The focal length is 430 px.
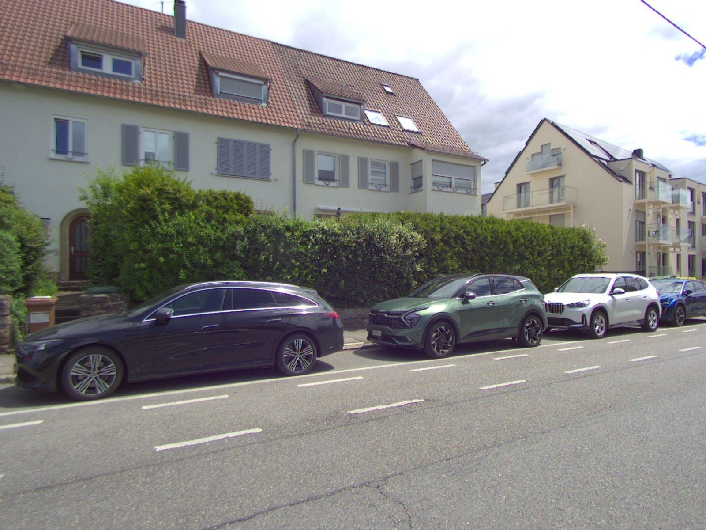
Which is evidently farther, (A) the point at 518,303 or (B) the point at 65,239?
(B) the point at 65,239

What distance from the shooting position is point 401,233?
12329 millimetres

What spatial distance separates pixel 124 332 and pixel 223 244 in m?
4.47

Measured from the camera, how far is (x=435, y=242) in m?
13.5

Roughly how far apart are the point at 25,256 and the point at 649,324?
53.2ft

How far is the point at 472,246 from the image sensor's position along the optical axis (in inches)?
548

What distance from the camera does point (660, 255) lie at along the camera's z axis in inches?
1306

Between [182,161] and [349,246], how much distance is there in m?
9.85

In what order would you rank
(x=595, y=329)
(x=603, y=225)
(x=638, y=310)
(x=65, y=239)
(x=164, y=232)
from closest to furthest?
(x=164, y=232) < (x=595, y=329) < (x=638, y=310) < (x=65, y=239) < (x=603, y=225)

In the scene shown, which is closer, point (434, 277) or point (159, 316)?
point (159, 316)

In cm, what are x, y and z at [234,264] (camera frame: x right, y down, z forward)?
(-276, 0, 1027)

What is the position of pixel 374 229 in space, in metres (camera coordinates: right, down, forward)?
(0.60, -0.93, 11.79)

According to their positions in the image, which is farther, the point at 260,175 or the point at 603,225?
the point at 603,225

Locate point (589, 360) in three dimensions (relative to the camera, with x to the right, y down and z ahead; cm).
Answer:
(417, 162, 751)

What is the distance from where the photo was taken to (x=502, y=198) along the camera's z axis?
118ft

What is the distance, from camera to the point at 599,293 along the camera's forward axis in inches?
443

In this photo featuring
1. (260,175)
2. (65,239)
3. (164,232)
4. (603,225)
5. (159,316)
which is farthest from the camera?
(603,225)

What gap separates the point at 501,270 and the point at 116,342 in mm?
12156

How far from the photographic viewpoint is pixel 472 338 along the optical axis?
9103 millimetres

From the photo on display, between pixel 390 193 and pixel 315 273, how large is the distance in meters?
12.1

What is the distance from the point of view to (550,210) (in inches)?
1240

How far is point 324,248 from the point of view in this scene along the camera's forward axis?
37.0ft

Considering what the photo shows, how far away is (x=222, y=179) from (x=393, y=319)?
12.6 metres
